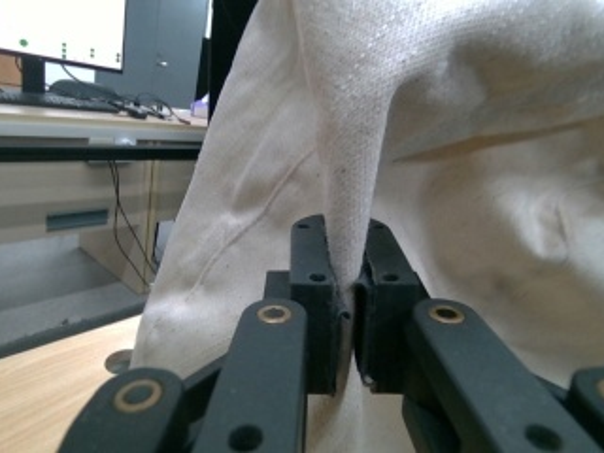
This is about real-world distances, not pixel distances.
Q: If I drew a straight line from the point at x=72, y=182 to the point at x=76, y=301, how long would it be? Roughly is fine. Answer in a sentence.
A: It comes to 0.5 m.
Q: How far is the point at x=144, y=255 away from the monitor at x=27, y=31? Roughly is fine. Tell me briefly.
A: About 0.9 m.
